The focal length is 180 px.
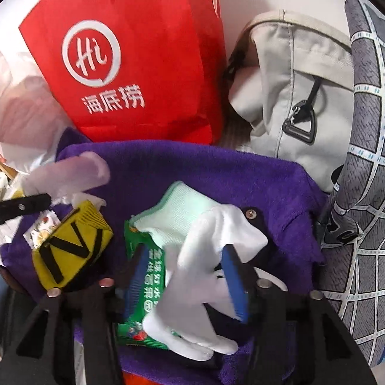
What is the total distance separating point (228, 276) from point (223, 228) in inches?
1.70

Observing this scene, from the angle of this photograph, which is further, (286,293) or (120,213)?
(120,213)

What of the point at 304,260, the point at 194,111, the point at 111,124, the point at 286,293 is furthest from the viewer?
the point at 111,124

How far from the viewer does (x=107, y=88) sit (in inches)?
6.44

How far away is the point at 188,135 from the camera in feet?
0.653

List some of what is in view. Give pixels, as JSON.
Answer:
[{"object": "green packet", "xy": [146, 284]}]

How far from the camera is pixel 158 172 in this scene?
0.203 meters

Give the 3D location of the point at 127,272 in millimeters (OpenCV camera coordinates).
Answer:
(-33, 40, 81)

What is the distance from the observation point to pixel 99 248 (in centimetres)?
15.4

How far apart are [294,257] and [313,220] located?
1.43 inches

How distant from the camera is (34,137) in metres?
0.210

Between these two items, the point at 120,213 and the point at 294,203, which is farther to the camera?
the point at 120,213

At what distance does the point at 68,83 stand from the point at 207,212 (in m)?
0.231

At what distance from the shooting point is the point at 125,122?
202 mm

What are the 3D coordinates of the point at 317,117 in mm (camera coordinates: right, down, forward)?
(112, -69, 125)

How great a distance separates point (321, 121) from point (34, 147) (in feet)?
1.290

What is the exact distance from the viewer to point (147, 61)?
13.2cm

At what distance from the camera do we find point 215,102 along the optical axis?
177mm
